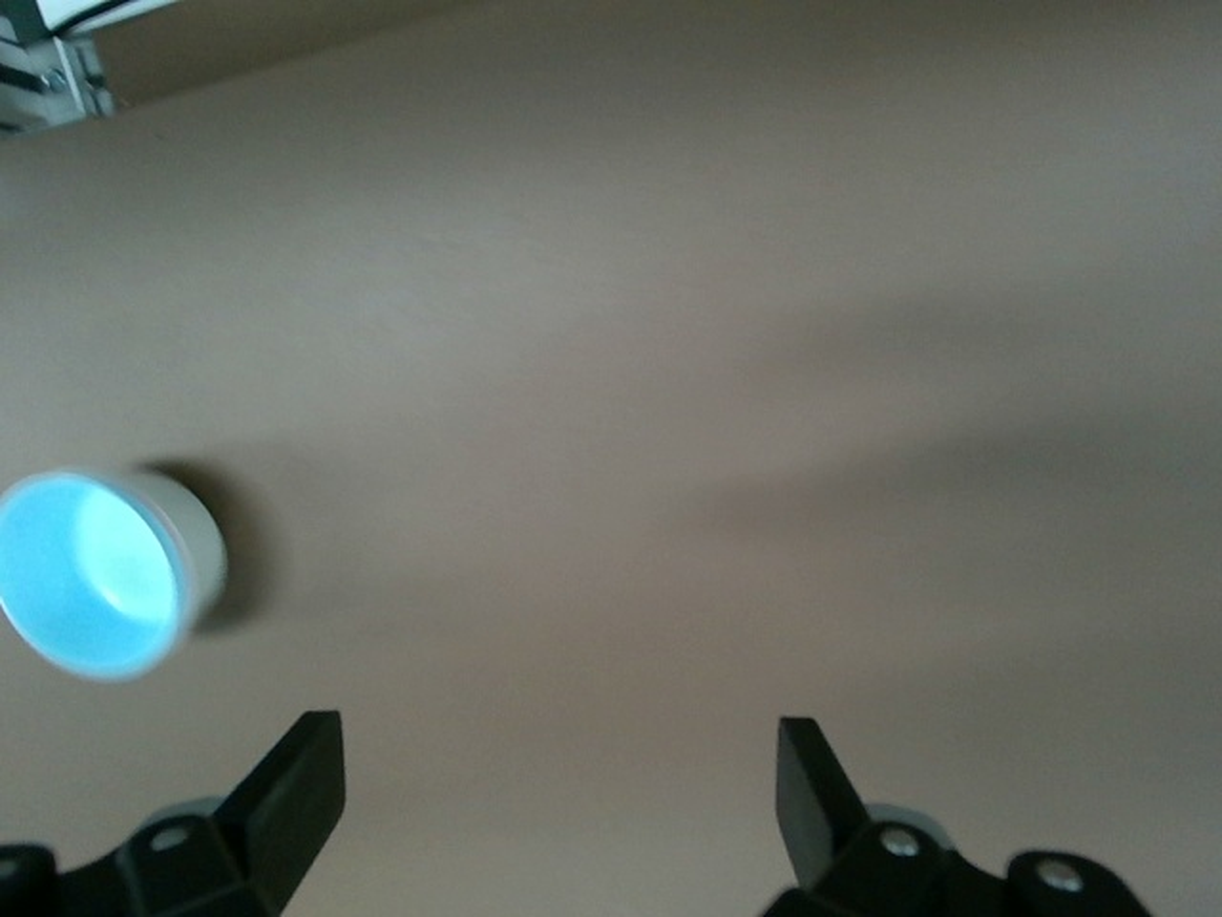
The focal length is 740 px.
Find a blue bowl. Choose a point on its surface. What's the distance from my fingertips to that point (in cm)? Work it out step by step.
Where the fingertips would meet: pixel (567, 730), depth ≈ 16.4 cm
Blue bowl: pixel (90, 574), depth ≈ 45.2 cm
Forward = object depth - fingertip depth = 45.2 - 16.4 = 28.8 cm
Right of the fingertips ≈ -31.4 cm
Down from the fingertips ≈ 1.0 cm
Distance = √(forward² + right² + down²) = √(28.8² + (-31.4)² + 1.0²) = 42.6 cm
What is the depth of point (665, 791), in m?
0.452
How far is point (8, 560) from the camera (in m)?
0.421
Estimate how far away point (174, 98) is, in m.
0.405
